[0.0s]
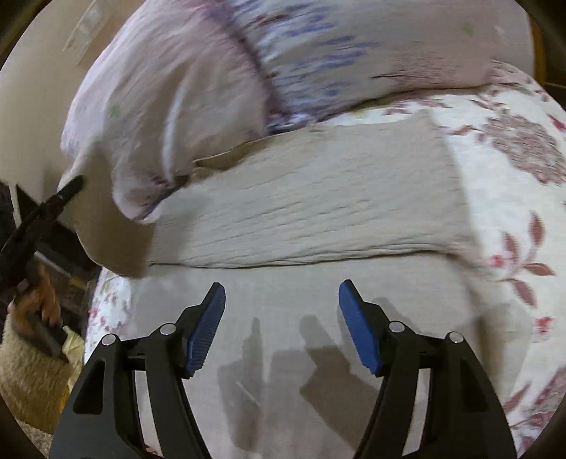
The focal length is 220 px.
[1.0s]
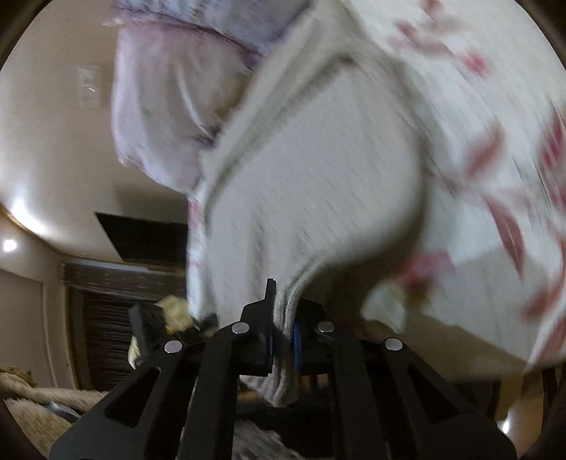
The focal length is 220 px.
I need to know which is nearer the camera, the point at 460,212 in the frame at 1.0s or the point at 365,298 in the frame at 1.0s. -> the point at 460,212 in the frame at 1.0s
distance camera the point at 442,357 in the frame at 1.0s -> 8.4 centimetres
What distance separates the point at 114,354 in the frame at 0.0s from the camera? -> 5.4 centimetres
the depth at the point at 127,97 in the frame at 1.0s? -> 31.0 centimetres
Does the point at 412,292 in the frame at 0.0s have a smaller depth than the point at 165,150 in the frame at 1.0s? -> yes
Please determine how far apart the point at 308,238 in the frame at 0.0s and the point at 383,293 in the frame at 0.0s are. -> 7.9 centimetres
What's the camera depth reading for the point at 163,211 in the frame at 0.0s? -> 34.9 centimetres
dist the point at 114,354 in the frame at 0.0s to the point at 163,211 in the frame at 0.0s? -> 34.3 centimetres
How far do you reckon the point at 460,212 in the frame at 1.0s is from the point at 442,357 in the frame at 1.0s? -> 8.3 centimetres
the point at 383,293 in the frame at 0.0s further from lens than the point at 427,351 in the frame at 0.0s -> yes
